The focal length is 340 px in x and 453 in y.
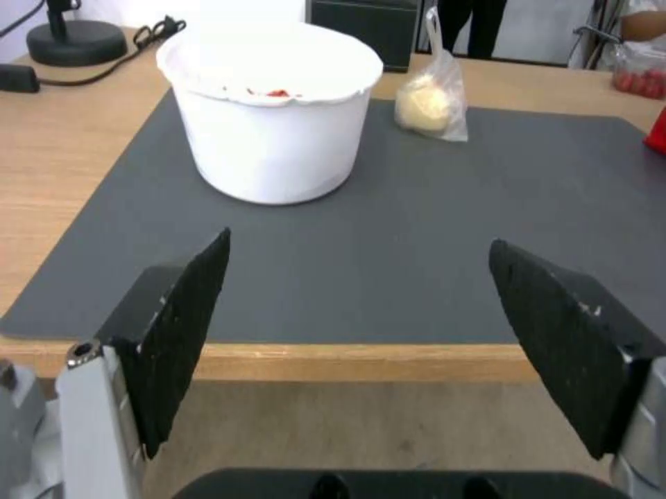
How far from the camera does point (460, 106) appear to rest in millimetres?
451

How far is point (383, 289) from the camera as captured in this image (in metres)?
0.281

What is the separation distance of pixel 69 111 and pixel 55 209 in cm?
19.3

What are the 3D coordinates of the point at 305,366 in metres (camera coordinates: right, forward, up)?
(-0.017, 0.242, -0.061)

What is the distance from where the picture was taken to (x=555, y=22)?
8.532 ft

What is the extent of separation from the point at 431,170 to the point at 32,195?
0.420 m

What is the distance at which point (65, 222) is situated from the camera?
30.4cm

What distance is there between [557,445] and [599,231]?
883mm

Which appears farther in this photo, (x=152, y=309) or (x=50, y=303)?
(x=50, y=303)

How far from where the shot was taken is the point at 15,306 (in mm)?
240

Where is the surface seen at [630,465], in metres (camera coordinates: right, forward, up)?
(0.065, 0.072, -0.035)

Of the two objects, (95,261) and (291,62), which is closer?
(95,261)

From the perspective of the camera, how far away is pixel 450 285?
0.950ft

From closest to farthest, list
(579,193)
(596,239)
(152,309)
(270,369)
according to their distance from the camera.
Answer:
(152,309)
(270,369)
(596,239)
(579,193)

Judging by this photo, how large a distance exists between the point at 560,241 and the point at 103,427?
0.393m

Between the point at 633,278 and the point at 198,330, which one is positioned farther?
the point at 633,278

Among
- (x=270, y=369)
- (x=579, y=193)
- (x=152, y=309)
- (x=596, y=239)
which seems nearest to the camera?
(x=152, y=309)

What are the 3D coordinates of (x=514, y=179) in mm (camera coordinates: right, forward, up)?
(228, 416, 67)

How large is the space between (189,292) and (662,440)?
114 mm

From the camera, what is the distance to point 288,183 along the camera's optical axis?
0.323 metres

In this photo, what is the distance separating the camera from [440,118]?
17.84 inches

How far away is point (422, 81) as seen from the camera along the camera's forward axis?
1.519 feet

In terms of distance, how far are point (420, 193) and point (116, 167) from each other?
333mm
